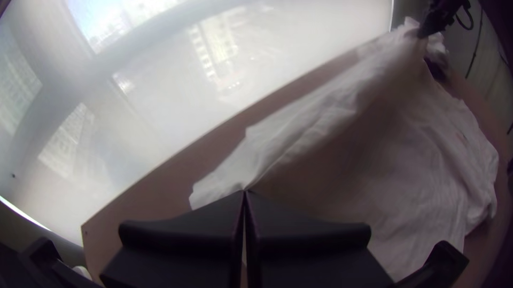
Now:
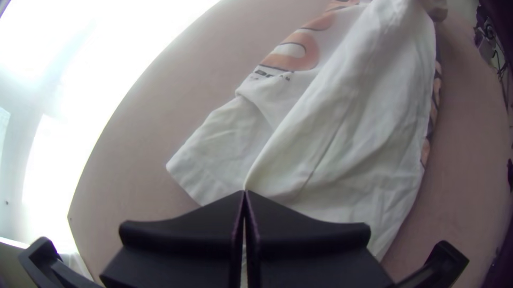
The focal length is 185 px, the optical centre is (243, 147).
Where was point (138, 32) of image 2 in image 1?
[217, 66]
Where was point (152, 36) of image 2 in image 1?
[230, 77]
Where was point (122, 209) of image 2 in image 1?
hidden
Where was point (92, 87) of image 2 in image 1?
[148, 107]
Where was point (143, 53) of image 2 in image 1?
[218, 96]
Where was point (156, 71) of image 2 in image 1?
[236, 138]
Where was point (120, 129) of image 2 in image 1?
[180, 187]
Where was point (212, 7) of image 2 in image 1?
[306, 77]
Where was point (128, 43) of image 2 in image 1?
[203, 75]
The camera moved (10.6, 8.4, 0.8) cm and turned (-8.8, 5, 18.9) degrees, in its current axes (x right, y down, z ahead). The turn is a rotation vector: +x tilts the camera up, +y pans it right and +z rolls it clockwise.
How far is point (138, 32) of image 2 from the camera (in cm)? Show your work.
In image 1: (217, 66)
Lens distortion: too large to triangulate
Depth ≈ 33.6 cm
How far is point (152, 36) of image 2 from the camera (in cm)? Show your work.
In image 1: (230, 77)
Lens distortion: too large to triangulate
Depth ≈ 36.0 cm
